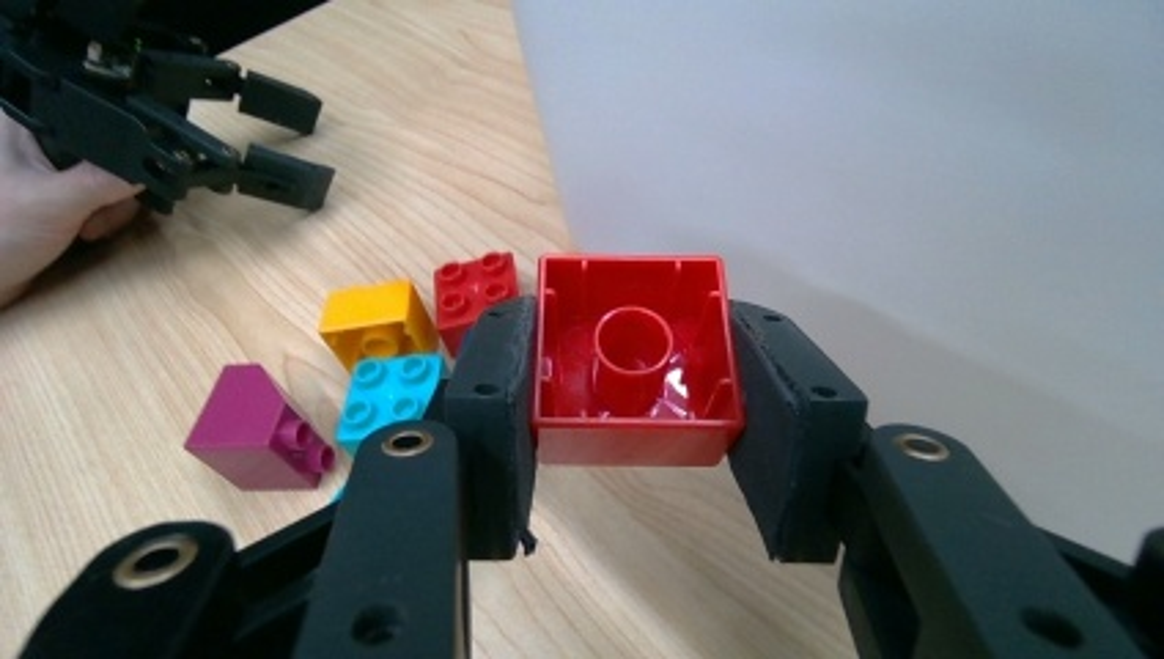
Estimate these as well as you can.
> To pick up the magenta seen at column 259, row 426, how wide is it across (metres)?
0.043
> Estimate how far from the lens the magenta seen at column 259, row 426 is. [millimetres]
181
